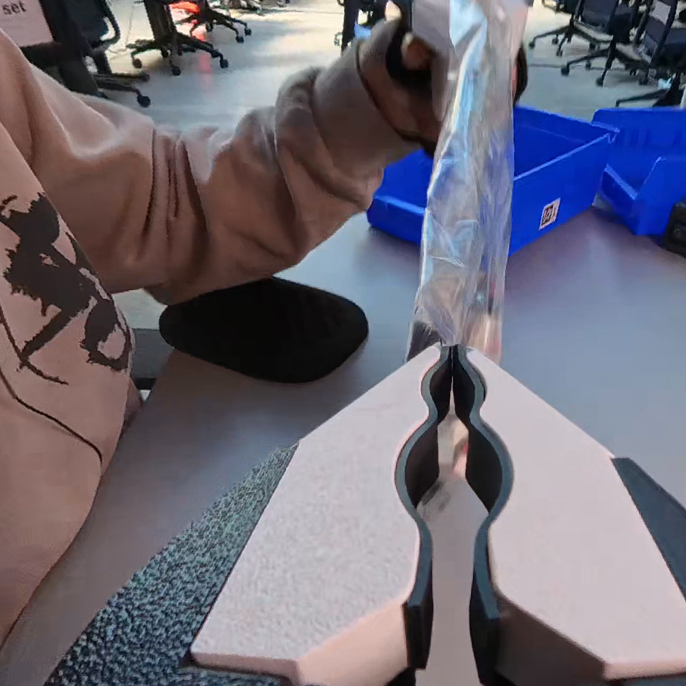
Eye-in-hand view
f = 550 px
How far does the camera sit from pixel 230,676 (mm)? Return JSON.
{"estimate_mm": 63}

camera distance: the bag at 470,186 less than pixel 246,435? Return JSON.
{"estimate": true}

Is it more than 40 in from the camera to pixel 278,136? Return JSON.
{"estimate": false}

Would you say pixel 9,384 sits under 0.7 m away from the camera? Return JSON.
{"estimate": true}

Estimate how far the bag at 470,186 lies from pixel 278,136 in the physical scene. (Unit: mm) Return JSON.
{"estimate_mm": 335}

